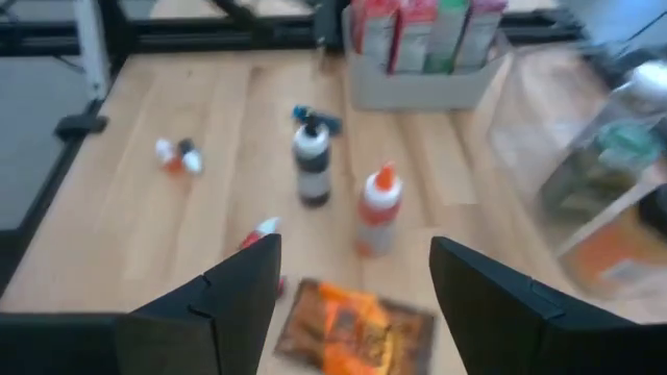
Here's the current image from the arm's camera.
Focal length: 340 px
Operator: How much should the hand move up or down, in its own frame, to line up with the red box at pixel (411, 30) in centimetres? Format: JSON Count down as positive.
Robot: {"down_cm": -9.1}
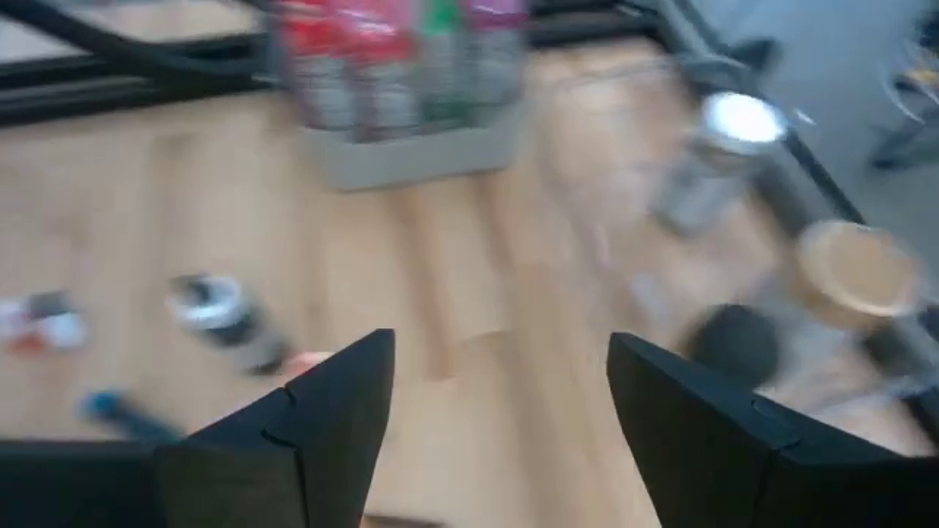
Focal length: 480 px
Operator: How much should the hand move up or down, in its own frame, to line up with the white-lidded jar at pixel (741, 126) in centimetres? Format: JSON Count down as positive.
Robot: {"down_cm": -3.3}
